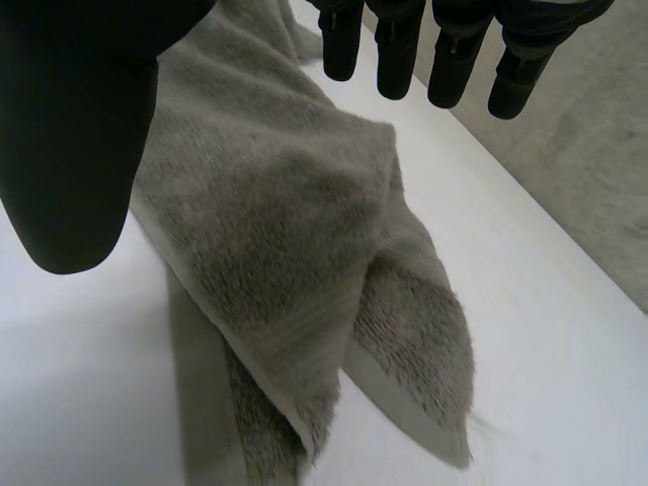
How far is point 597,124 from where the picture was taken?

Point 597,124 sits about 23.2 inches away.

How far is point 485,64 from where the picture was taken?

Point 485,64 sits about 27.2 inches away.

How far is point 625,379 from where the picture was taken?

Point 625,379 sits about 15.1 inches away.

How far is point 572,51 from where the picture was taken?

Point 572,51 sits about 23.7 inches away.

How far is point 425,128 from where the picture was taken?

Point 425,128 sits about 22.9 inches away.

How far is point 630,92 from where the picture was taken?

Point 630,92 sits about 22.1 inches away.

